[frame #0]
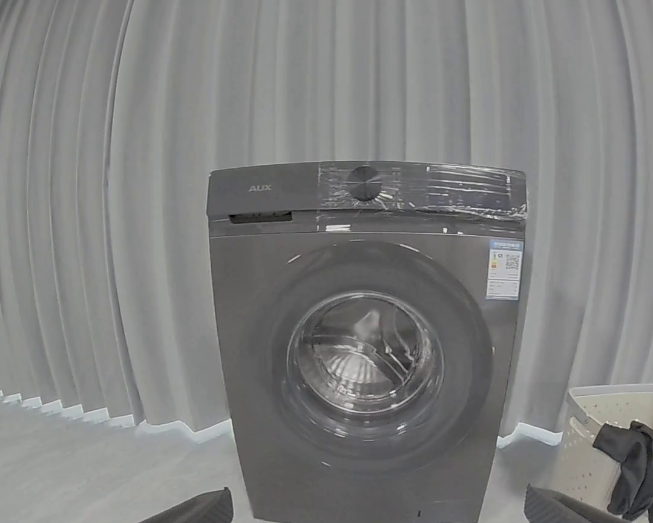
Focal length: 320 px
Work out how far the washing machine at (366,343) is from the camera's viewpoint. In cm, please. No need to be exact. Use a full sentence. The distance from the camera to the washing machine at (366,343) is 63 centimeters.
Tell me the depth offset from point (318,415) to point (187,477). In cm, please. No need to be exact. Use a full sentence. Point (187,477) is more remote from the camera than point (318,415) by 24 centimeters.
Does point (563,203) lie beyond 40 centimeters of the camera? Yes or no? yes
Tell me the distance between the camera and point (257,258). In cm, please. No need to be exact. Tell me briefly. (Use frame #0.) The distance from the camera to point (257,258) is 59 centimeters.
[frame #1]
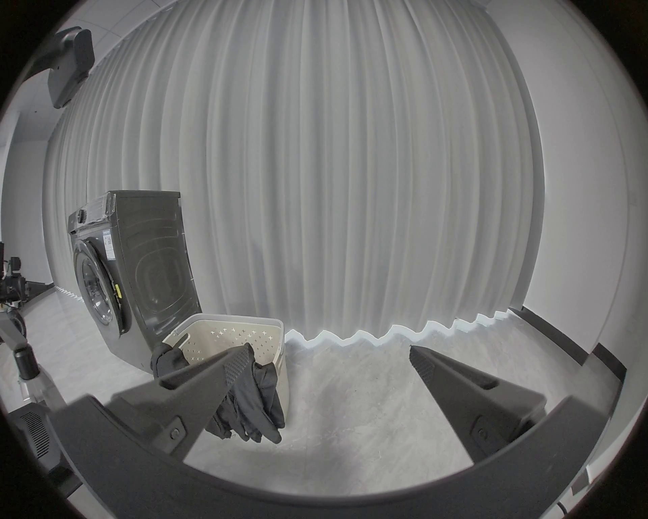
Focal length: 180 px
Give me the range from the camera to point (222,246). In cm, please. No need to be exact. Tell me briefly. The camera sees point (222,246) at a depth of 77 centimeters.
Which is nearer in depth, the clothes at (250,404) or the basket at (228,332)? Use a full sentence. In this photo, of the clothes at (250,404) and the basket at (228,332), the one closer to the camera is the clothes.
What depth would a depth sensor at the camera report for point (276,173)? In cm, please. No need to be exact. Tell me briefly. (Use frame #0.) The image puts point (276,173) at a depth of 58 centimeters.
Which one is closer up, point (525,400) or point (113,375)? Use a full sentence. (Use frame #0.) Of point (525,400) and point (113,375), nearest the camera position is point (525,400).
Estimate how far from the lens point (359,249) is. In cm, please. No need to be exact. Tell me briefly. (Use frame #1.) From the lens, point (359,249) is about 79 centimeters away.
